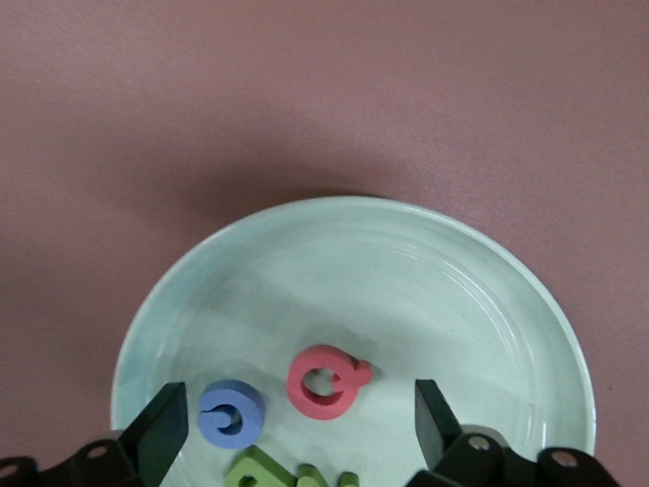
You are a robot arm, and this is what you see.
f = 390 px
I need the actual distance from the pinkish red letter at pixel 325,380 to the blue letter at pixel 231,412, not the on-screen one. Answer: About 4.6 centimeters.
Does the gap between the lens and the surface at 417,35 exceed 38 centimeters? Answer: No.
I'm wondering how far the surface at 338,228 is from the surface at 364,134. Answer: About 4.2 centimeters.
